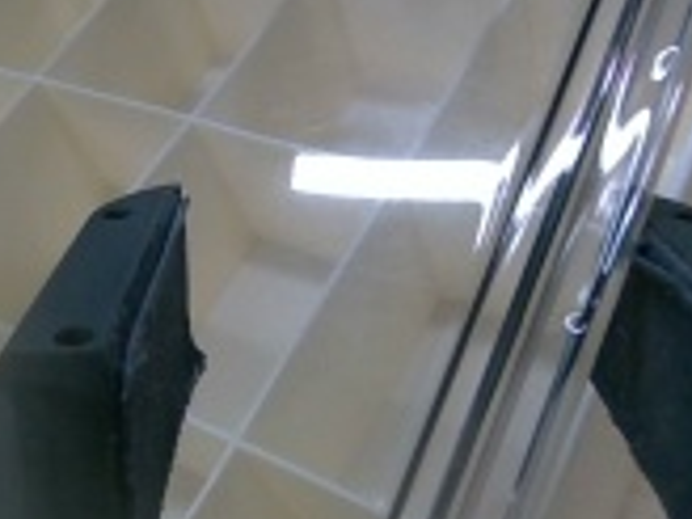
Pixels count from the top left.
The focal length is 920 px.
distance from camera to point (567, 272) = 93 mm
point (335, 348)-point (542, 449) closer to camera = Point (542, 449)
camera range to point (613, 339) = 97 mm
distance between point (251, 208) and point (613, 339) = 148 mm
